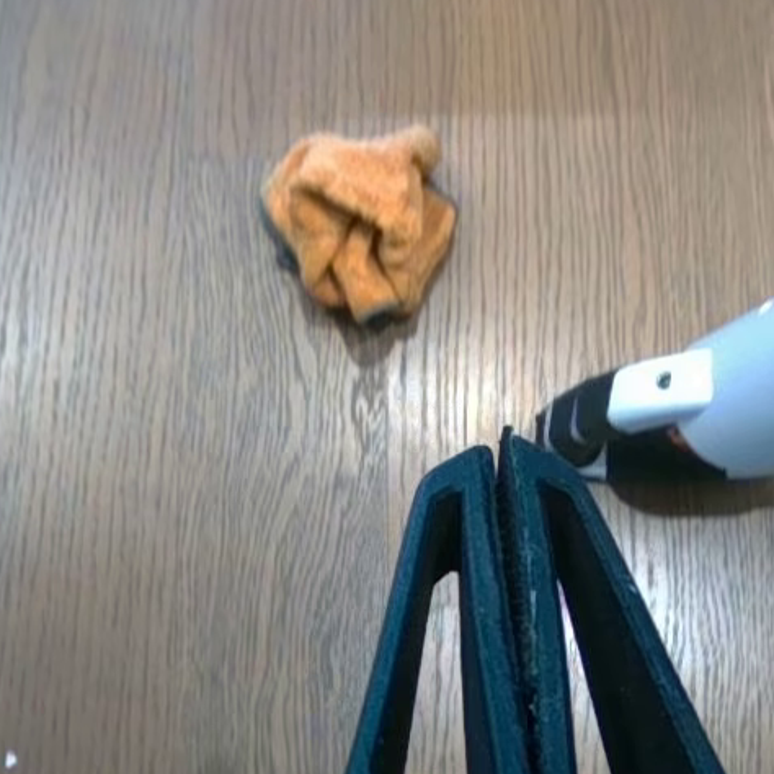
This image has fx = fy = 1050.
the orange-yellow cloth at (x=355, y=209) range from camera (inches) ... 23.5
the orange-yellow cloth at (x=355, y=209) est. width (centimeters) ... 10.5
